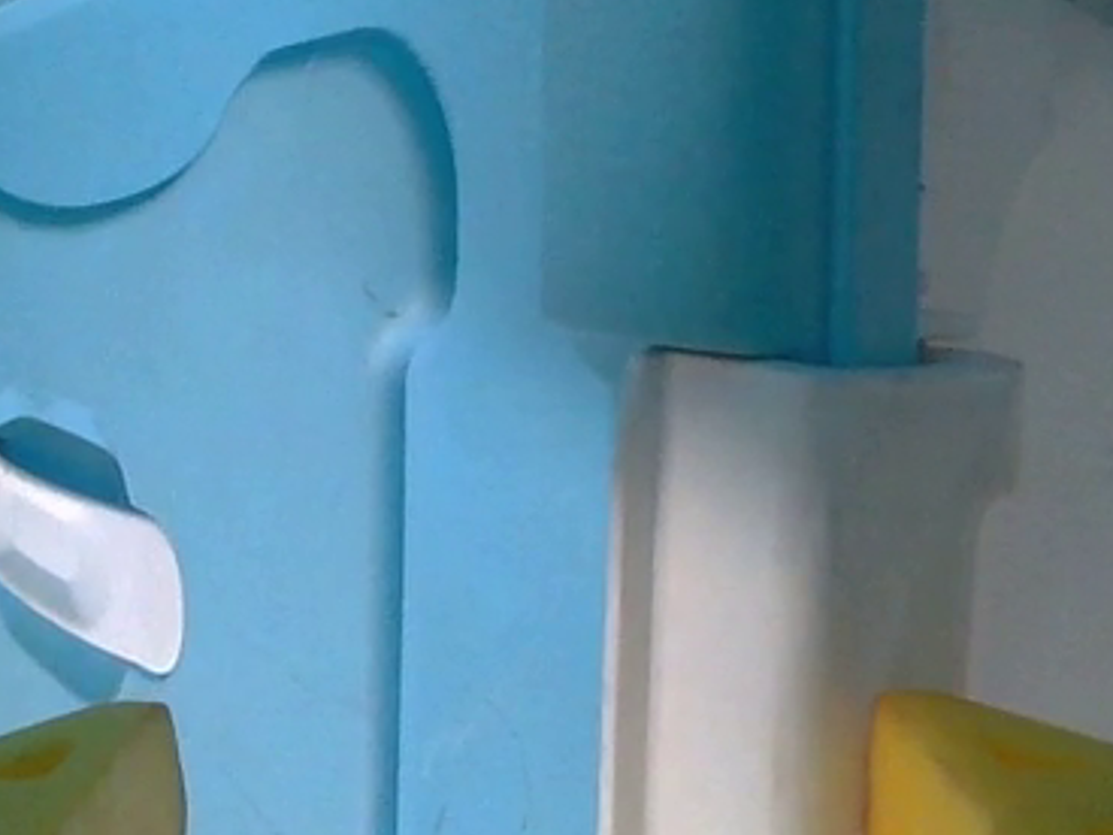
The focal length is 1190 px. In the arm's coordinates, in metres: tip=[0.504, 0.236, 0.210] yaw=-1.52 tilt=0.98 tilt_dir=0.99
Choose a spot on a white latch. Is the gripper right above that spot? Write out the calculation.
White latch: pixel (763, 642)
Spot straight below the gripper: (646, 725)
Error right in the picture ≈ 0.011 m
Error up in the picture ≈ 0.008 m
Picture right, in the arm's axes = (cos(yaw), sin(yaw)) = (cos(-1.52), sin(-1.52)) = (0.051, -0.999)
Picture up, in the arm's axes = (-sin(yaw), cos(yaw)) = (0.999, 0.051)
Move = error right * picture right + error up * picture up = 0.011 * (0.051, -0.999) + 0.008 * (0.999, 0.051) = (0.009, -0.011) m
Target = tip + move = (0.504, 0.236) + (0.009, -0.011) = (0.513, 0.225) m
Distance to move = sqrt(0.009^2 + (-0.011)^2) = 0.014 m
Lined up (within 0.02 m)? 0.014 < 0.02, so yes
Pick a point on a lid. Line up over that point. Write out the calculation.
Lid: pixel (282, 249)
Spot straight below the gripper: (646, 725)
Error right in the picture ≈ -0.064 m
Error up in the picture ≈ 0.047 m
Picture right, in the arm's axes = (cos(yaw), sin(yaw)) = (cos(-1.52), sin(-1.52)) = (0.051, -0.999)
Picture up, in the arm's axes = (-sin(yaw), cos(yaw)) = (0.999, 0.051)
Move = error right * picture right + error up * picture up = -0.064 * (0.051, -0.999) + 0.047 * (0.999, 0.051) = (0.044, 0.066) m
Target = tip + move = (0.504, 0.236) + (0.044, 0.066) = (0.548, 0.302) m
Distance to move = sqrt(0.044^2 + 0.066^2) = 0.079 m
Lined up to begin with (within 0.02 m)? 0.079 >= 0.02, so no
